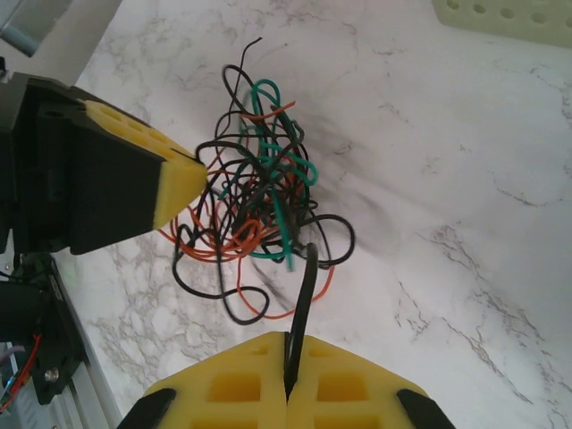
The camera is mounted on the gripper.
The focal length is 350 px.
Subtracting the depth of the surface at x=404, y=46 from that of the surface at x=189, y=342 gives 4 centimeters.
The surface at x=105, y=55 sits 48 centimeters from the camera.
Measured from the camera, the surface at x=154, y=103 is 38 centimeters away.
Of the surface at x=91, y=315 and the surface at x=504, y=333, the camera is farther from the surface at x=91, y=315.
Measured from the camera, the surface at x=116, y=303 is 33 centimeters away.
